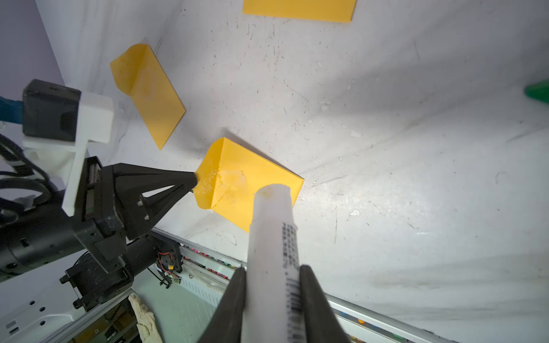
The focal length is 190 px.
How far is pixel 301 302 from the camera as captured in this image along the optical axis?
7.2cm

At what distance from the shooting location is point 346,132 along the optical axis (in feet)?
0.581

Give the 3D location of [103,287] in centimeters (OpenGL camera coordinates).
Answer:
(-30.1, -20.1, -34.5)

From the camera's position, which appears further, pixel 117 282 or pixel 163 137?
pixel 117 282

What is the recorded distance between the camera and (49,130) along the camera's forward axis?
13.5 cm

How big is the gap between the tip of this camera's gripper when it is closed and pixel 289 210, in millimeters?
31

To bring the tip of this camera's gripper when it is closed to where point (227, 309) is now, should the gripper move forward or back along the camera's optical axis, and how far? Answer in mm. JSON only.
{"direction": "back", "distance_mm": 29}

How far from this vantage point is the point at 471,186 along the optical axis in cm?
14.3

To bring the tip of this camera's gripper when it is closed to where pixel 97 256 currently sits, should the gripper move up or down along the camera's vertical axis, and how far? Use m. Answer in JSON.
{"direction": "down", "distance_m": 0.020}

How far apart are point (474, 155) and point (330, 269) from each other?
0.550 feet

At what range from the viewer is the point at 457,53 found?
0.421ft

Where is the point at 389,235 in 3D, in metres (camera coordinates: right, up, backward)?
(0.112, -0.060, -0.182)

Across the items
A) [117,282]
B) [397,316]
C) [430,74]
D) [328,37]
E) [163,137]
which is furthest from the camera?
[117,282]

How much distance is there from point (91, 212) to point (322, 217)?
0.213 m

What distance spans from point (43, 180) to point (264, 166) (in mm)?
190

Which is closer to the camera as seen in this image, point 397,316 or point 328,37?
point 328,37

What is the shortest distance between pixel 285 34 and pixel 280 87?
44 millimetres

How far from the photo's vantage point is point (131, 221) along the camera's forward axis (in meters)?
0.196

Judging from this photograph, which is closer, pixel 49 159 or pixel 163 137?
pixel 49 159

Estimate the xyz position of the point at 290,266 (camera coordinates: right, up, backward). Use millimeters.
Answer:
(8, -39, -82)

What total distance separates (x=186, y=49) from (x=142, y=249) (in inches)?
15.80

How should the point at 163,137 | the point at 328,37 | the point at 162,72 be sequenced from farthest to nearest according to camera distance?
the point at 163,137 → the point at 162,72 → the point at 328,37

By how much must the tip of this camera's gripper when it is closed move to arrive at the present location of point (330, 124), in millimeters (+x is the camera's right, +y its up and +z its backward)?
(56, 89, -87)

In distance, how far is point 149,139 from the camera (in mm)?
355

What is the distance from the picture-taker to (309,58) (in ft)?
0.579

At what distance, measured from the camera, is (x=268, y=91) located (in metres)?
0.207
